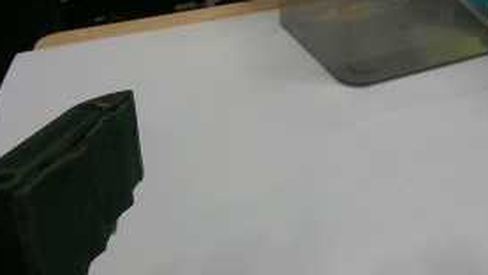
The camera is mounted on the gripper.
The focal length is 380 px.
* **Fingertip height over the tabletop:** 10.1 centimetres
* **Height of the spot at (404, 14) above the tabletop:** 5.8 centimetres
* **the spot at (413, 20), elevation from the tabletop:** 5.1 centimetres
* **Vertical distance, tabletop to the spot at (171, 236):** 0.0 centimetres
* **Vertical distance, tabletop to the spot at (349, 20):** 5.8 centimetres
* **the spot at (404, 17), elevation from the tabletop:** 5.5 centimetres
